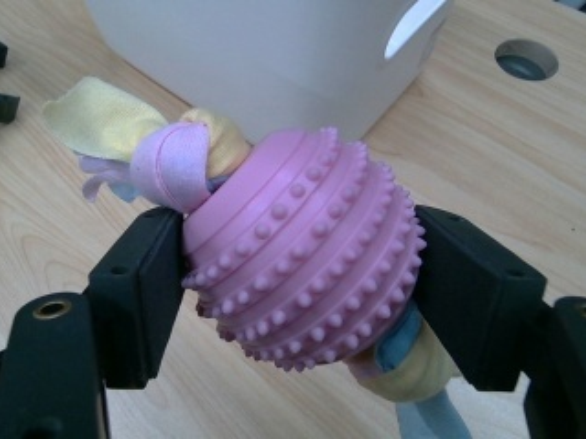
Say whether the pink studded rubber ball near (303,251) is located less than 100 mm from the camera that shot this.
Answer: yep
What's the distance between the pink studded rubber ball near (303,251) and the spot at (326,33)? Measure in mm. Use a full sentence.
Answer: The 3D distance between the pink studded rubber ball near (303,251) and the spot at (326,33) comes to 130 mm.
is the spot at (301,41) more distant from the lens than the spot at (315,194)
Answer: yep
